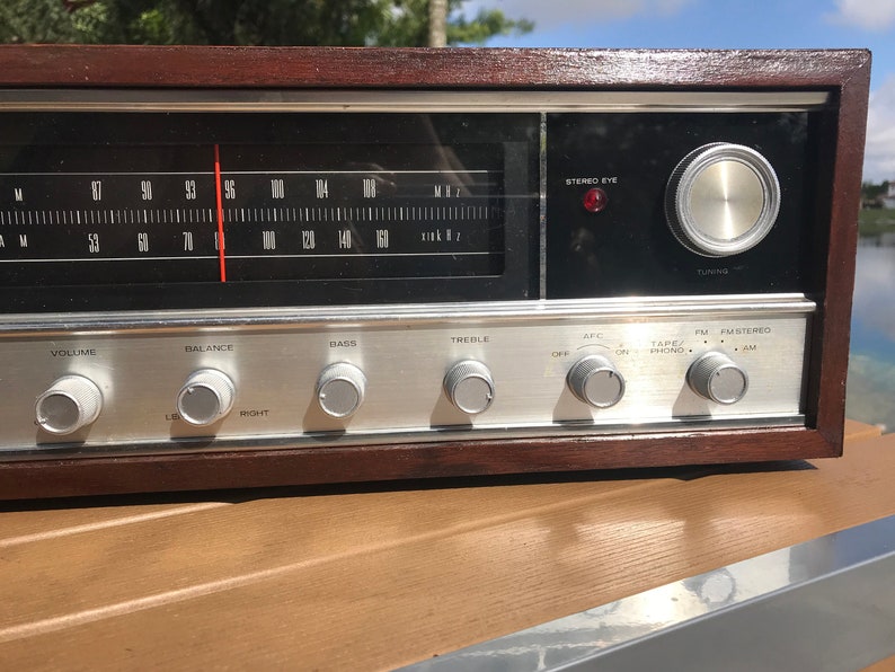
- depth reading for the red tuning needle (cm): 27.9
- depth reading for the silver knob seen at x=721, y=200 (cm): 28.5
- depth reading for point x=480, y=238 (cm): 28.9
